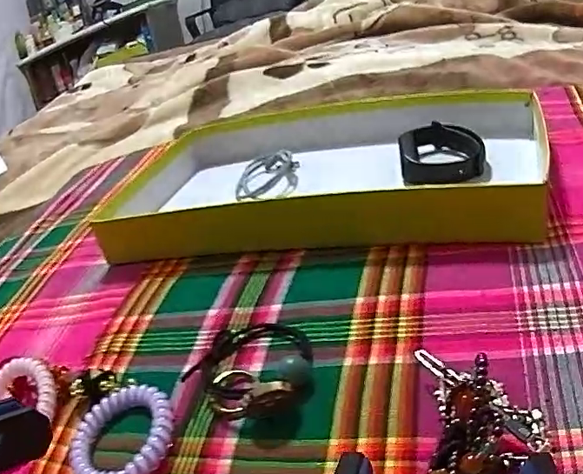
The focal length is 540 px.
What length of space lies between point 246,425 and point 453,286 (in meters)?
0.109

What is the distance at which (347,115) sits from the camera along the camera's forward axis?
1.321 feet

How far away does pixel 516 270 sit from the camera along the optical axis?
0.227 metres

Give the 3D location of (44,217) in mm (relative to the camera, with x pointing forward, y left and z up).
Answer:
(496, 249, 28)

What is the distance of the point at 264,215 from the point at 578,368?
0.177 meters

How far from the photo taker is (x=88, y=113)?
44.05 inches

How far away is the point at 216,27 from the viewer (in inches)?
99.47

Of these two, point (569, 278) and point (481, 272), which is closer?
point (569, 278)

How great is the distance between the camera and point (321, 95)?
0.771m

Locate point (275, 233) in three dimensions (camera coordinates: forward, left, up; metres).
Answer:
(0.293, 0.009, 0.002)

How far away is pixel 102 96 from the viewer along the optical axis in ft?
3.849

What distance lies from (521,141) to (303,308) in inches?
8.21

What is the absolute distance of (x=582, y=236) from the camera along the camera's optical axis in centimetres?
23.6

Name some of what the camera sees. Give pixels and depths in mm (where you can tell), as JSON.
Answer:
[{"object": "black cord bracelet", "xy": [260, 377]}, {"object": "beaded bracelet", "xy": [477, 439]}, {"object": "yellow tray", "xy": [325, 229], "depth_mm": 281}, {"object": "lilac coil bracelet", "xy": [121, 439]}]

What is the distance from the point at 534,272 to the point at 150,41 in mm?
2509

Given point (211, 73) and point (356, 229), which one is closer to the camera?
point (356, 229)

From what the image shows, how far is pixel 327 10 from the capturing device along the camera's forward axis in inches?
54.28

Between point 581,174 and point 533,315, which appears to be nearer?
point 533,315
